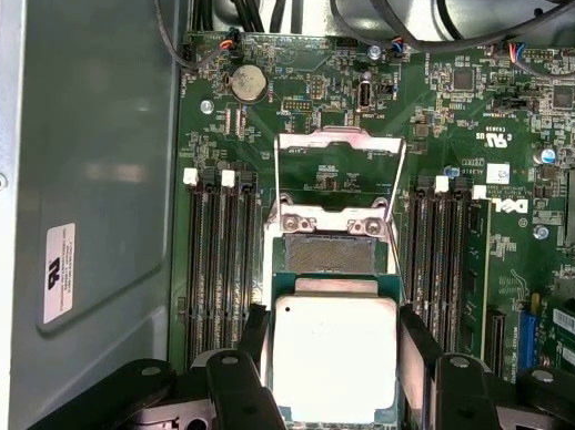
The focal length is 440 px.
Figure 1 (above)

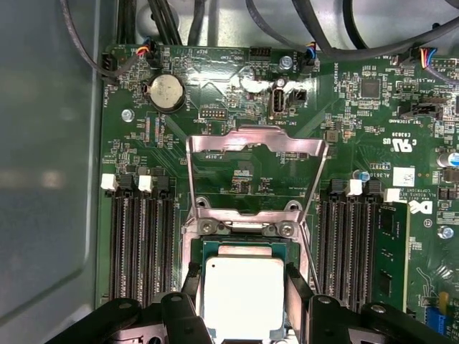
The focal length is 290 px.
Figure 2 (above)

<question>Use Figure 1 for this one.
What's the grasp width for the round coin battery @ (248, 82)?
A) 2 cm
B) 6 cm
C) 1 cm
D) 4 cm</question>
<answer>A</answer>
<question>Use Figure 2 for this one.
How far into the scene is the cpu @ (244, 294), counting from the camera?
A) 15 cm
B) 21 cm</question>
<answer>A</answer>
